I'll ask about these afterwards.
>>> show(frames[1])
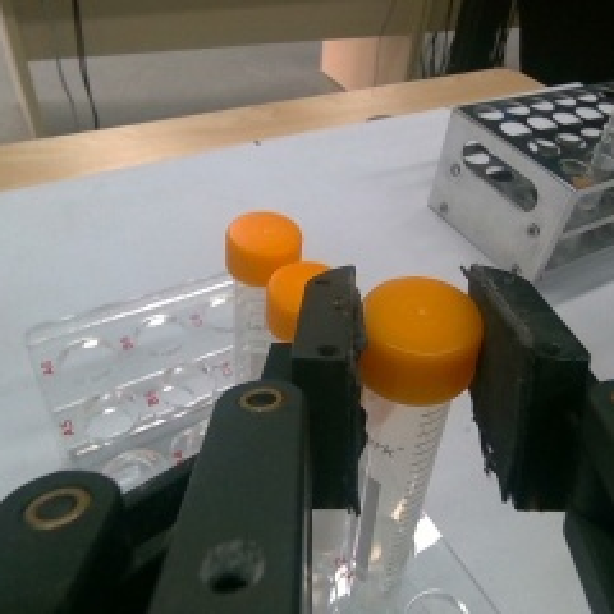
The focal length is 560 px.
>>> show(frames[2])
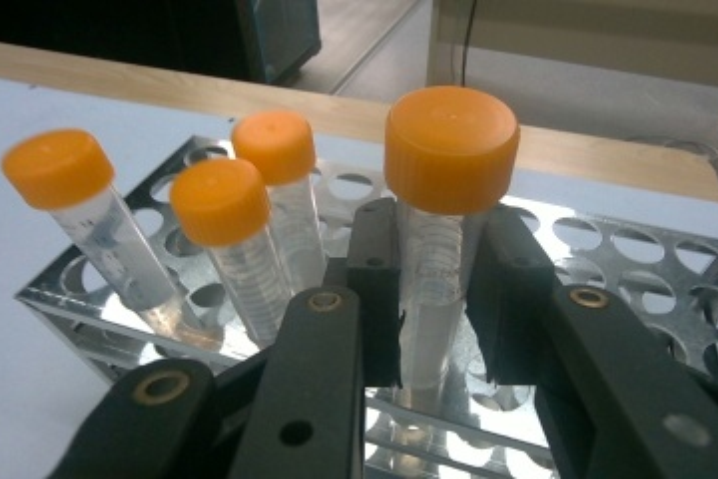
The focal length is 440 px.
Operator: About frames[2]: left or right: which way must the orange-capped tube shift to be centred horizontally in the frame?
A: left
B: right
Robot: B
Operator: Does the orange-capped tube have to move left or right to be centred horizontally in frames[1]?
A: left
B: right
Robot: A
